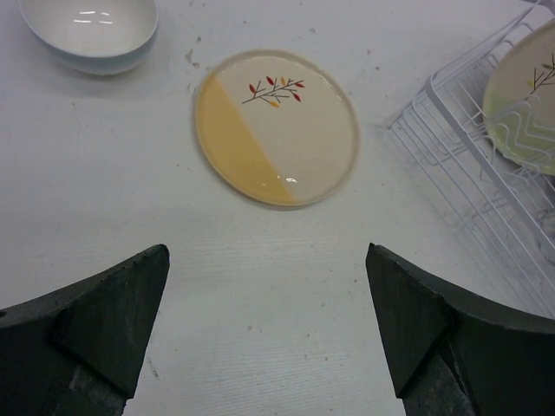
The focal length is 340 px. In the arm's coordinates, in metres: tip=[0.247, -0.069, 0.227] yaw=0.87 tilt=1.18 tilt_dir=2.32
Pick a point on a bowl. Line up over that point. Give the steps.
Bowl: pixel (99, 36)
Spot straight below the gripper: (211, 298)
Gap right in the picture ≈ -0.144 m
Gap up in the picture ≈ 0.280 m
Picture right, in the arm's axes = (cos(yaw), sin(yaw)) = (cos(0.87), sin(0.87)) = (0.645, 0.764)
Picture up, in the arm's axes = (-sin(yaw), cos(yaw)) = (-0.764, 0.645)
Move = gap right × picture right + gap up × picture up = -0.144 × (0.645, 0.764) + 0.280 × (-0.764, 0.645) = (-0.307, 0.071) m
New position = tip + move = (0.247, -0.069) + (-0.307, 0.071) = (-0.060, 0.002) m
Length of the move = √((-0.307)² + 0.071²) = 0.315 m
Lined up to begin with (within 0.02 m)? 0.315 ≥ 0.02, so no
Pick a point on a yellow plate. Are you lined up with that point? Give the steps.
Yellow plate: pixel (278, 127)
Spot straight below the gripper: (211, 298)
Gap right in the picture ≈ 0.066 m
Gap up in the picture ≈ 0.201 m
Picture right, in the arm's axes = (cos(yaw), sin(yaw)) = (cos(0.87), sin(0.87)) = (0.645, 0.764)
Picture up, in the arm's axes = (-sin(yaw), cos(yaw)) = (-0.764, 0.645)
Move = gap right × picture right + gap up × picture up = 0.066 × (0.645, 0.764) + 0.201 × (-0.764, 0.645) = (-0.111, 0.180) m
New position = tip + move = (0.247, -0.069) + (-0.111, 0.180) = (0.136, 0.111) m
Length of the move = √((-0.111)² + 0.180²) = 0.211 m
Lined up (within 0.02 m)? 0.211 ≥ 0.02, so no
